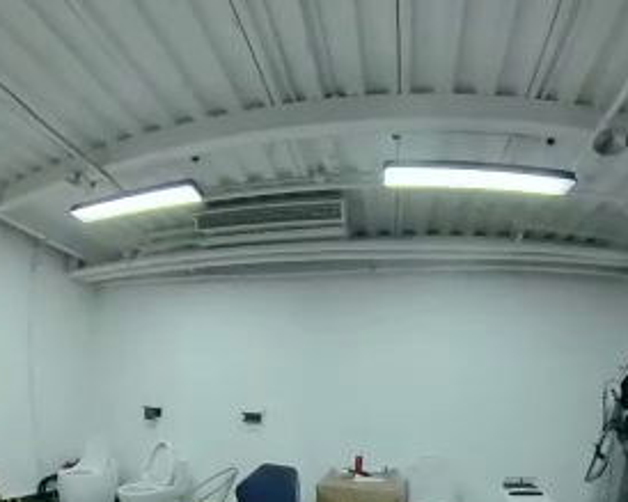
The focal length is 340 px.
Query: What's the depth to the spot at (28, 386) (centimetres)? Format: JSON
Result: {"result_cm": 275.5}
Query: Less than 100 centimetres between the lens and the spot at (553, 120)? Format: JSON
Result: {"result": false}
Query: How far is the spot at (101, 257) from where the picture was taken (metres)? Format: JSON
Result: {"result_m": 3.769}
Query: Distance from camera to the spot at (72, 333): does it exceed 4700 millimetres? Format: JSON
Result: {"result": false}
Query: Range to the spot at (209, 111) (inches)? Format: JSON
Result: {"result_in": 87.1}
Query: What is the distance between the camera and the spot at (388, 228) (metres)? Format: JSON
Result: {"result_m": 3.444}
